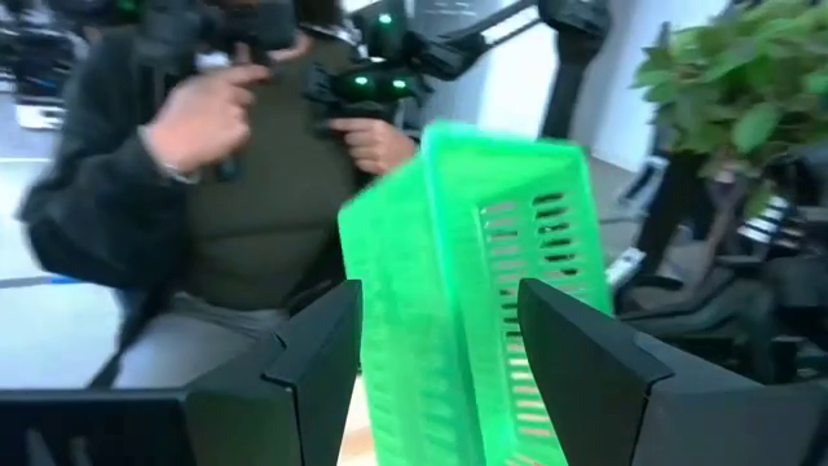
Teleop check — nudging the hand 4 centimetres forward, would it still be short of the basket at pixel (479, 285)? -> yes
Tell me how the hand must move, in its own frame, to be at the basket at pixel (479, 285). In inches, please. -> right: 0.9 inches, down: 1.4 inches, forward: 3.2 inches
